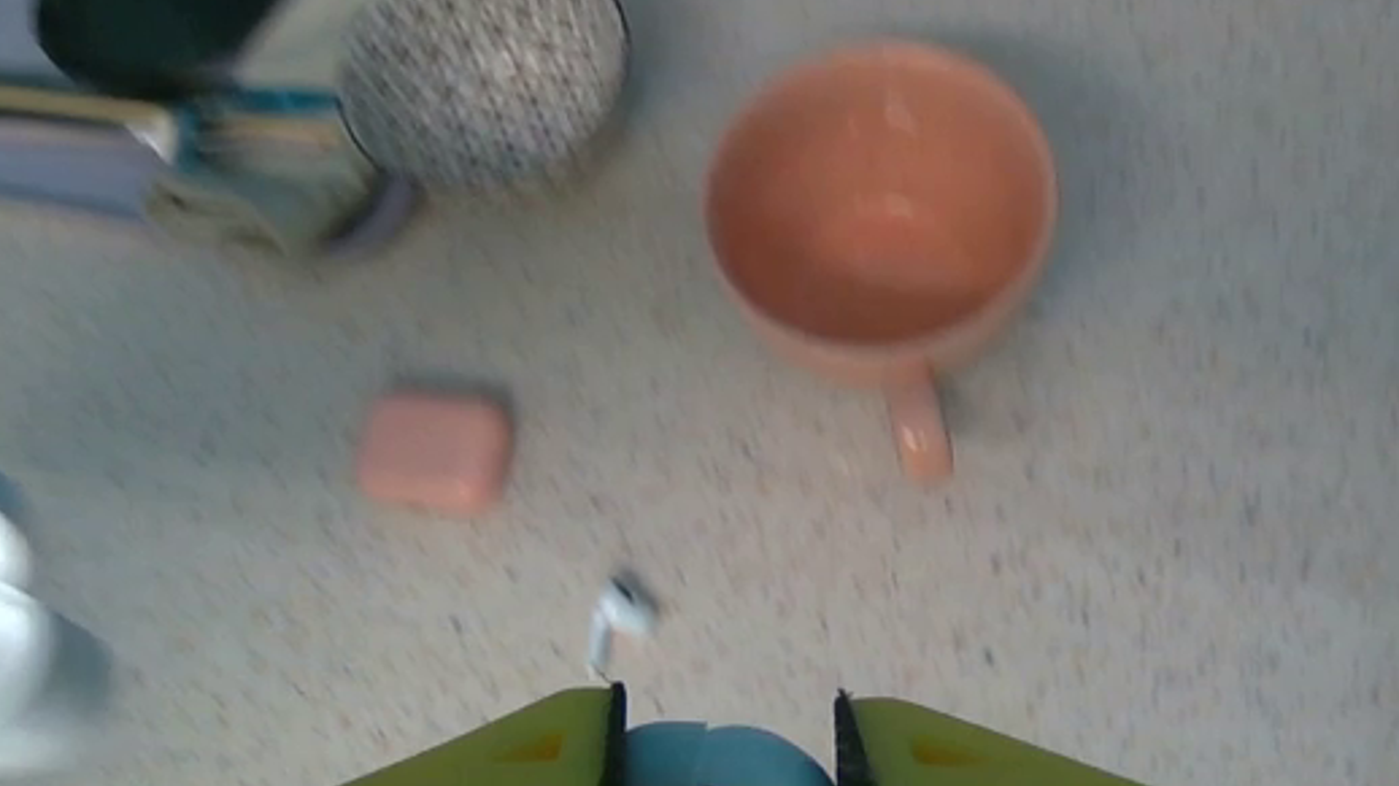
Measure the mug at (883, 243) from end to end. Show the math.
Real size ≈ 11.3 cm
Endpoints: (713, 167), (1019, 304)
Apparent size = √((1019 - 713)² + (304 - 167)²) = 335 px
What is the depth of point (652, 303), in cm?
42.7
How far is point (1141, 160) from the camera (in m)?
0.420
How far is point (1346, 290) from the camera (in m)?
0.387
